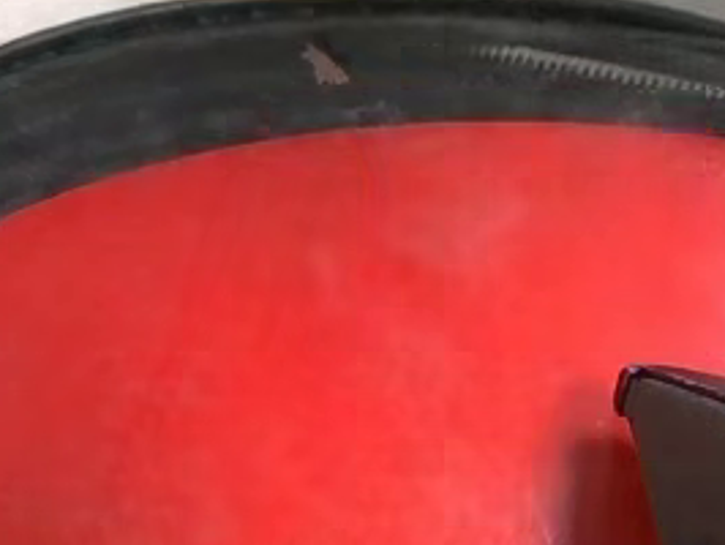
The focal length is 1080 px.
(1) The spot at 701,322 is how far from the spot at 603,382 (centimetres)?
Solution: ~1.4 centimetres
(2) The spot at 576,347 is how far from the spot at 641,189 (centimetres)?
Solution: ~2.6 centimetres
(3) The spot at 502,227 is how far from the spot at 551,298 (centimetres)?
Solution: ~1.1 centimetres
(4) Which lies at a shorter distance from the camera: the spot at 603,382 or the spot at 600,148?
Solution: the spot at 603,382
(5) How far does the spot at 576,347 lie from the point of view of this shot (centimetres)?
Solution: ~12.3 centimetres
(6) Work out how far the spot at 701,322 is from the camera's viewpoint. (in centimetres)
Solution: ~12.6 centimetres
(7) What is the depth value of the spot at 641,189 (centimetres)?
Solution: ~13.8 centimetres
